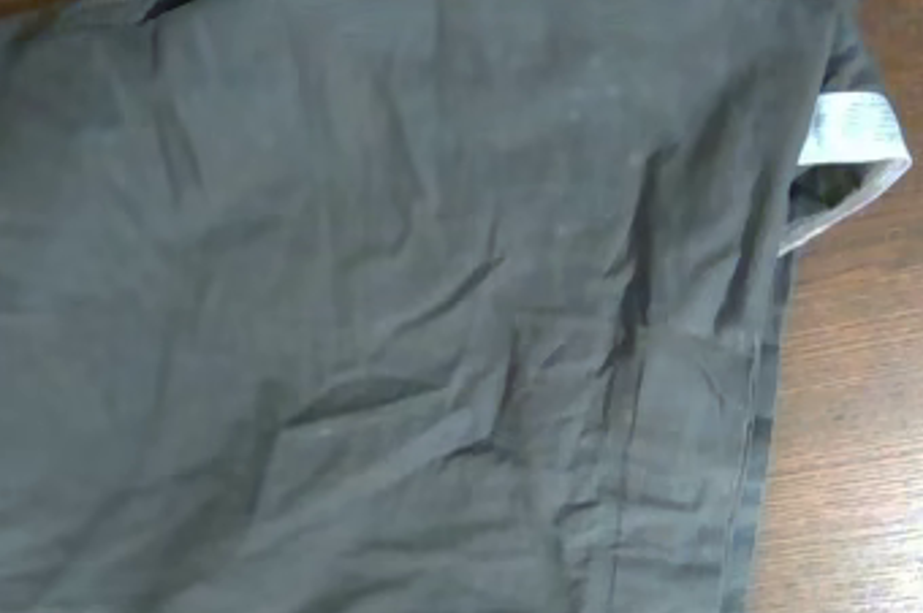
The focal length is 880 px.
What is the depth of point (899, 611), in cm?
35.6
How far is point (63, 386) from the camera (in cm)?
39.0
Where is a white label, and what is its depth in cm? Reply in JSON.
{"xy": [856, 128], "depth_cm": 31.4}
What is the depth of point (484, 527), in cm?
37.2
